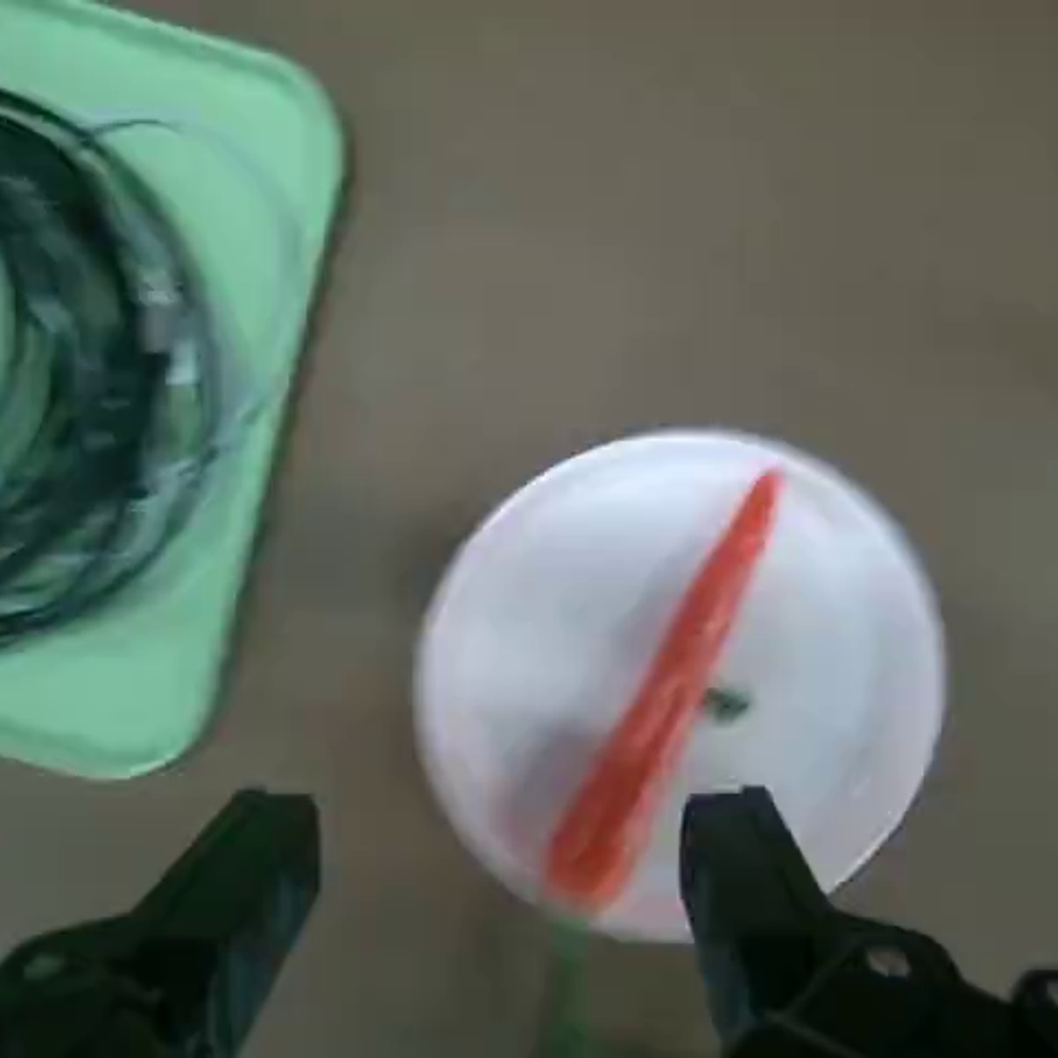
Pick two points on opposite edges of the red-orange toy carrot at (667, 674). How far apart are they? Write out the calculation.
True span ≈ 16.1 cm
Opposite edges: (569, 905), (748, 488)
Span in the image = √((748 − 569)² + (905 − 488)²) = 454 px
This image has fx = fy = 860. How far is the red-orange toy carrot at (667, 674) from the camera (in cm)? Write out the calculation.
Distance from the camera = focal length × true span / span in the image = 860 × 16.1 / 454 = 30.5 cm
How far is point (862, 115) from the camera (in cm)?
30.2
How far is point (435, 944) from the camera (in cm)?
33.0
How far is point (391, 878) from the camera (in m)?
0.327
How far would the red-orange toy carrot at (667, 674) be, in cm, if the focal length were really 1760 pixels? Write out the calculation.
Distance from the camera = focal length × true span / span in the image = 1760 × 16.1 / 454 = 62.4 cm
